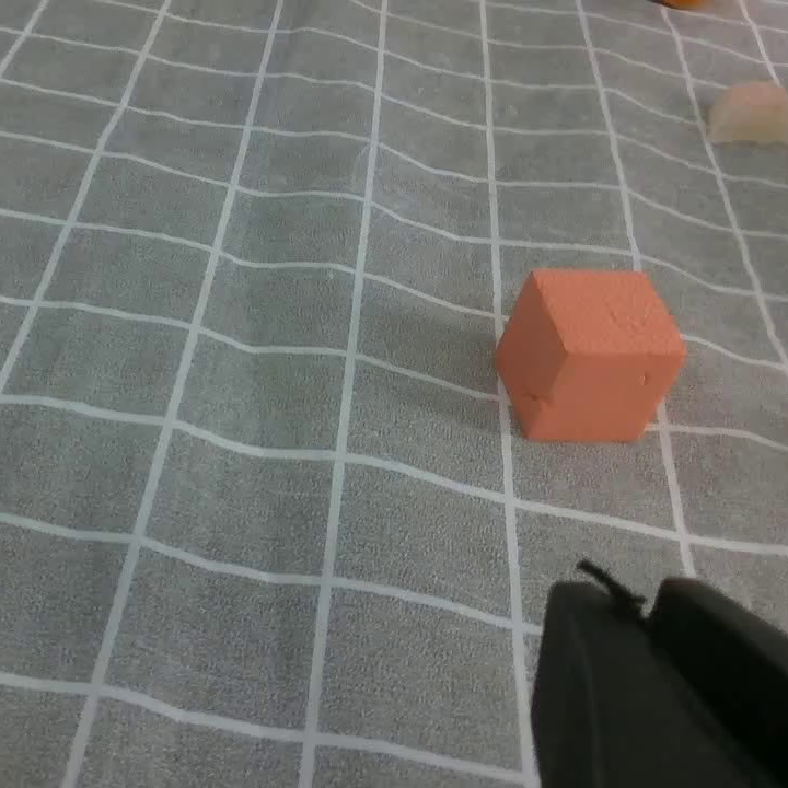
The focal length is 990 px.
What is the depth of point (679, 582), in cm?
11.3
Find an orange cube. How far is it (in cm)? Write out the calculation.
Pixel: (589, 354)
Opposite edges: (495, 355), (685, 355)
Apparent span = 685 - 495 = 190 px
Actual span ~ 5.4 cm
Depth = focal length * actual span / apparent span = 990 * 5.4 / 190 = 28.1 cm
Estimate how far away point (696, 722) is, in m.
0.089
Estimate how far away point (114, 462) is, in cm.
25.7
